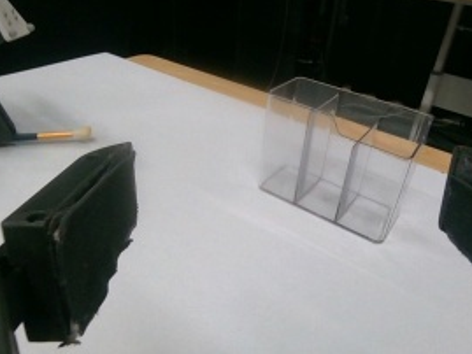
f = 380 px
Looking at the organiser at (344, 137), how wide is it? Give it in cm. Just about 12.6 cm.
